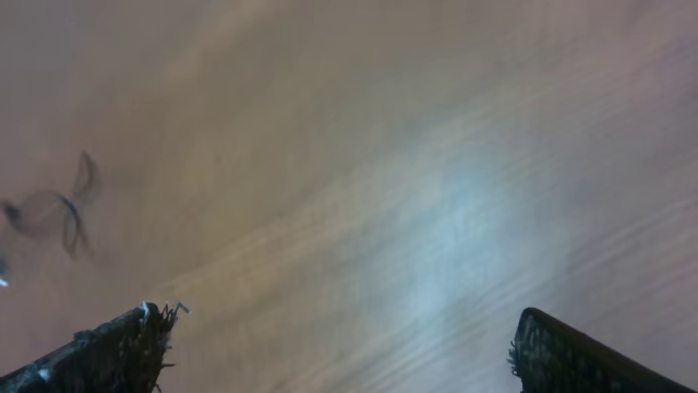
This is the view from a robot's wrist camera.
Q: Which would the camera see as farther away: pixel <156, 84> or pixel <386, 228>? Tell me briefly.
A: My answer is pixel <156, 84>.
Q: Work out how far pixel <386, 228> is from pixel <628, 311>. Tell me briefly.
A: approx 0.210 meters
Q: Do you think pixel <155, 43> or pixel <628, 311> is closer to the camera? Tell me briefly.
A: Pixel <628, 311> sits closer.
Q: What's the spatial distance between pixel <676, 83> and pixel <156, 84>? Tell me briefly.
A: About 0.646 meters.
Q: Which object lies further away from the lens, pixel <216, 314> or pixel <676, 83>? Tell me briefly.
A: Pixel <216, 314>, by depth.
